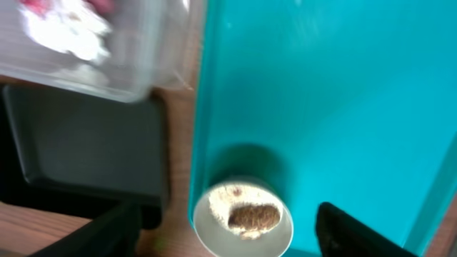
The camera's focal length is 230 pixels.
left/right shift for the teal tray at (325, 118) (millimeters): right: 112
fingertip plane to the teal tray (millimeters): 175
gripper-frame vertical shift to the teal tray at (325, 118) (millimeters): down: 35
